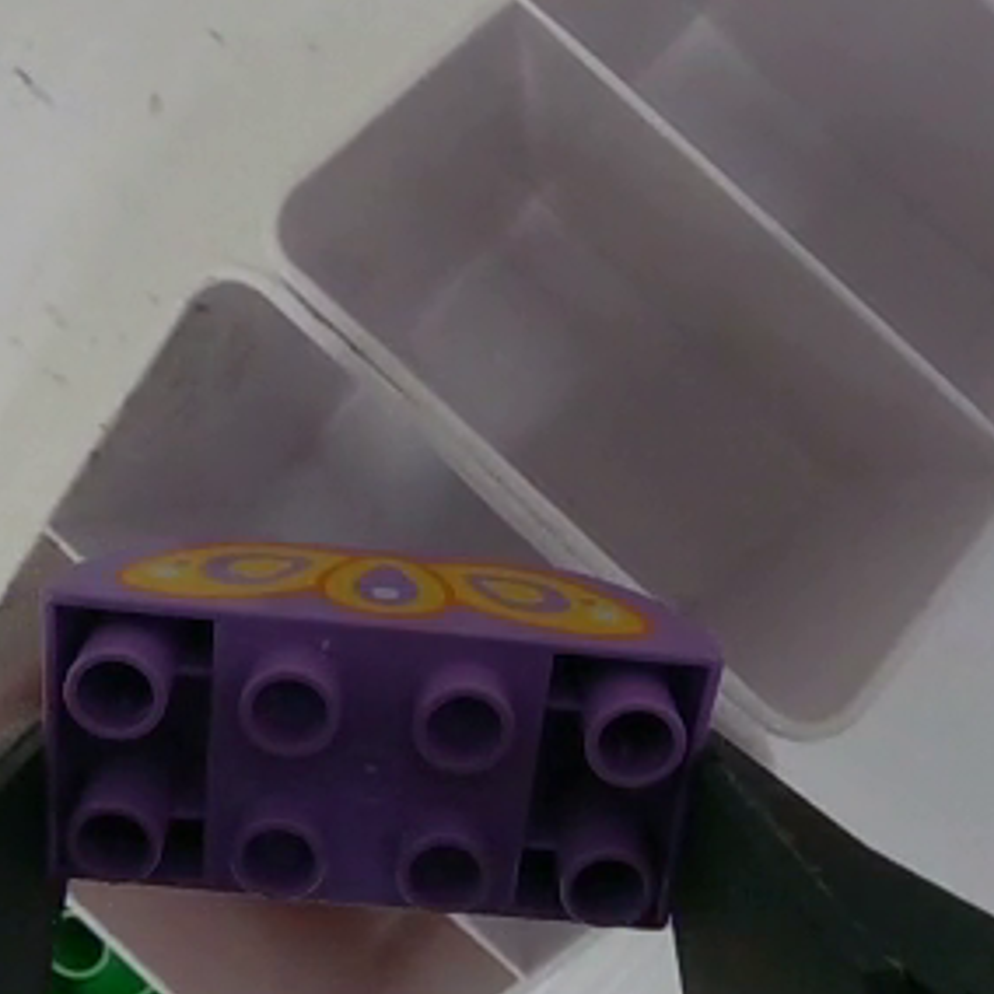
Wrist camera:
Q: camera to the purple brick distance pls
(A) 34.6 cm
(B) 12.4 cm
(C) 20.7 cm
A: B
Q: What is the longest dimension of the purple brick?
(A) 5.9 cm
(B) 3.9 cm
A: A
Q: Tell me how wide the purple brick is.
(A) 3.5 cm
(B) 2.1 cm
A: A
